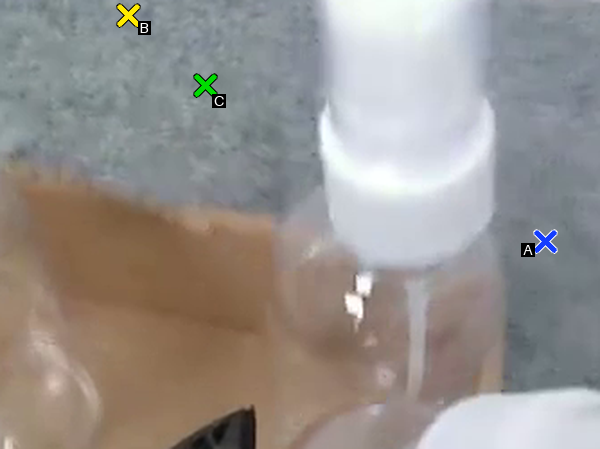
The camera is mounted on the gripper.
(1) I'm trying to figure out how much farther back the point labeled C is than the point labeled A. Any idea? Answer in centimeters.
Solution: 6.5 centimetres
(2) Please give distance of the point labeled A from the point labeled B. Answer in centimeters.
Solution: 21.7 centimetres
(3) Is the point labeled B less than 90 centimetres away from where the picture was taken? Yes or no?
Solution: Yes
